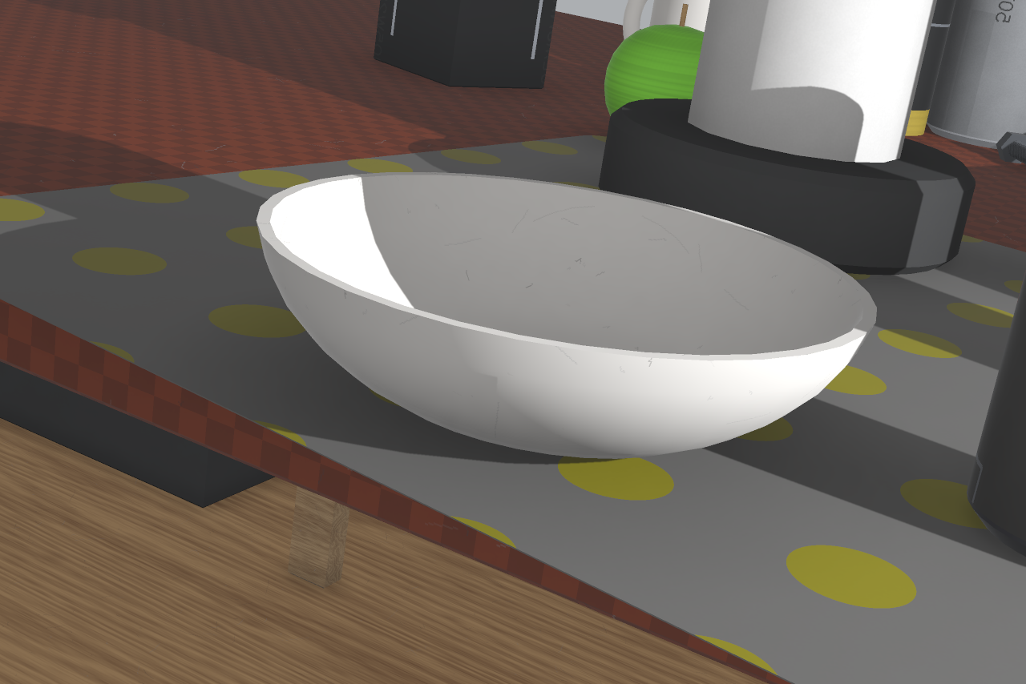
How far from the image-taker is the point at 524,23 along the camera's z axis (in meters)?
0.802

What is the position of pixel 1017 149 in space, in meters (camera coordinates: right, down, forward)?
(0.277, -0.106, 0.811)

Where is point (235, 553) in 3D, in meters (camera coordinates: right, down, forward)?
(-0.366, 0.279, 1.943)

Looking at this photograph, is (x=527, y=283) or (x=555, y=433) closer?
(x=555, y=433)

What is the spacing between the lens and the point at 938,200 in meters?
0.526

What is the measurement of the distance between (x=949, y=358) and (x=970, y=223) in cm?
22.0

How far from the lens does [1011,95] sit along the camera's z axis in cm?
85.0

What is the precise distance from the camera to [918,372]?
426 millimetres

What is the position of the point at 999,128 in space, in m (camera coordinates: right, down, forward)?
(0.282, -0.124, 0.856)

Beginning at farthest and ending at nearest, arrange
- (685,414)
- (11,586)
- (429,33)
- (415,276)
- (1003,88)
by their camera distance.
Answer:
(11,586), (1003,88), (429,33), (415,276), (685,414)

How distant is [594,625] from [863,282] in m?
1.439

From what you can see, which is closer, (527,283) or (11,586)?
(527,283)

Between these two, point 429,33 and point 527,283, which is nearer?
point 527,283

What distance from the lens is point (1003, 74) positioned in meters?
0.847

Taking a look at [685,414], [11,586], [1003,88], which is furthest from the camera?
[11,586]

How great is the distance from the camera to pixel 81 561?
1865mm

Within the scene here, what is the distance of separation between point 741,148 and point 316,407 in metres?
0.250

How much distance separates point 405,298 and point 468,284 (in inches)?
0.84

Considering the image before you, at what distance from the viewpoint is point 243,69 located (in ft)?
2.440

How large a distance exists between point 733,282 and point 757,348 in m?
0.026

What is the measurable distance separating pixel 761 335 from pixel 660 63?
12.50 inches

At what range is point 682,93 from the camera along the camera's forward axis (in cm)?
66.6

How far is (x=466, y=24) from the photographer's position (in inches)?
30.63
